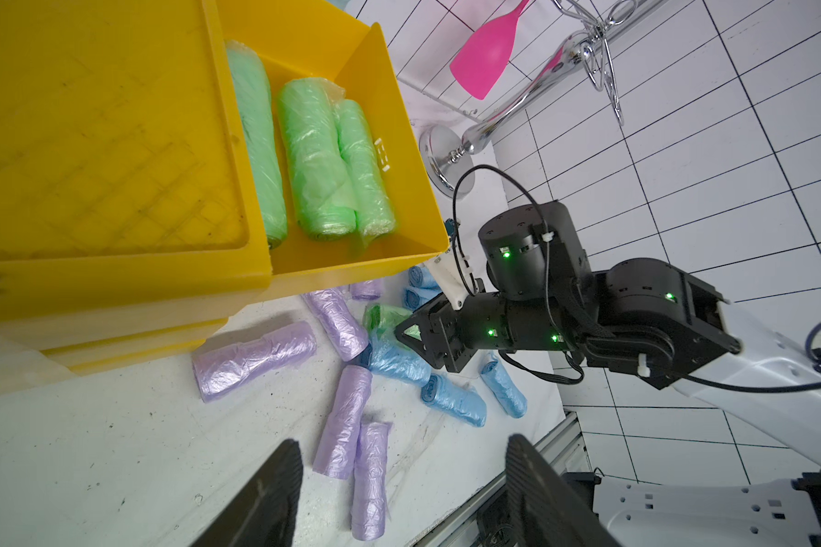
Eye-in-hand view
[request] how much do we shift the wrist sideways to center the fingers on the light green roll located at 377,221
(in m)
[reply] 0.014 m to the left
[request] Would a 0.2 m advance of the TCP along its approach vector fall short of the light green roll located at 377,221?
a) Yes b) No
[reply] b)
